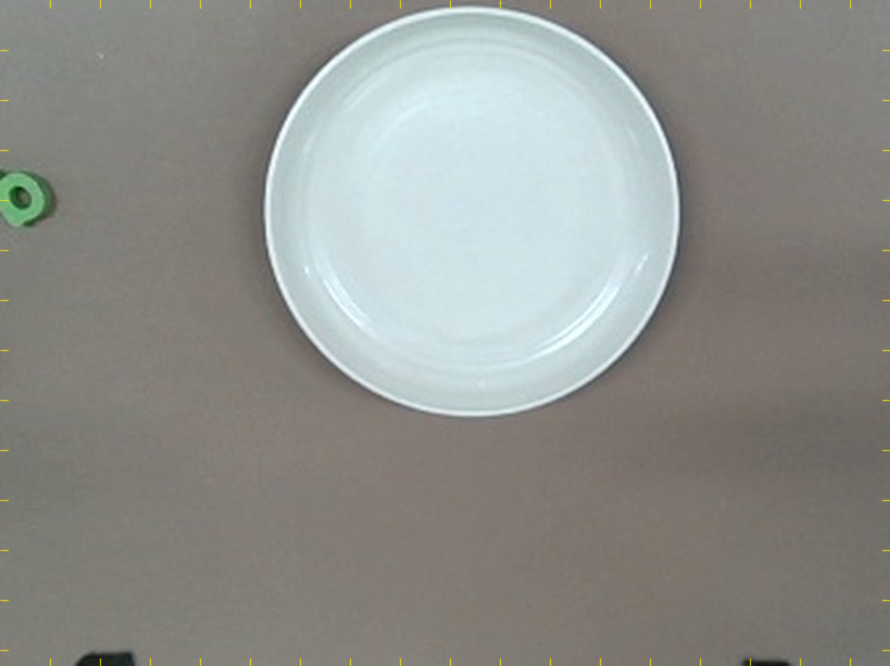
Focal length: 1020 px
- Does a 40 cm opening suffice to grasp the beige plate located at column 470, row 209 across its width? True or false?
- True.
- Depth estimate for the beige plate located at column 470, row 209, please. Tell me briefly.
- 50.6 cm or so.
